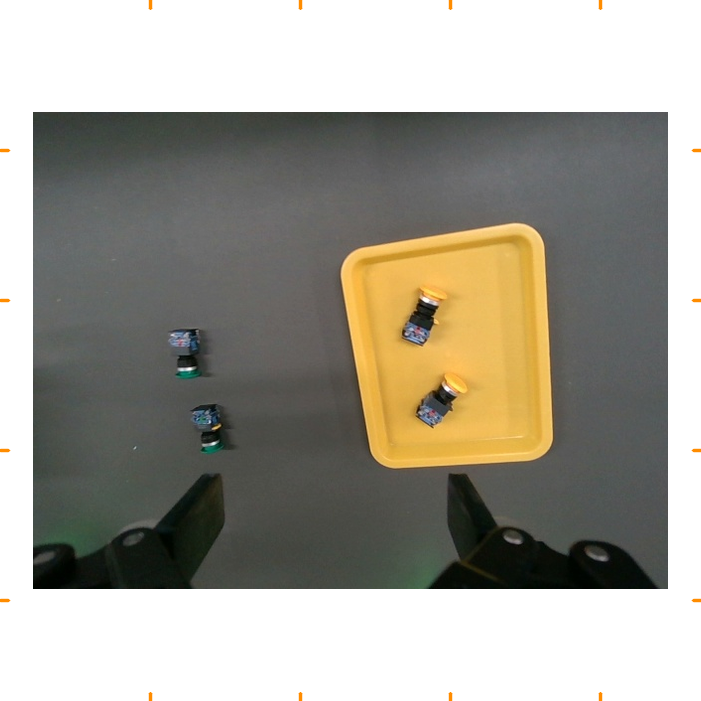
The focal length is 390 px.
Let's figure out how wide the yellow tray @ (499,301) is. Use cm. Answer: 26.6
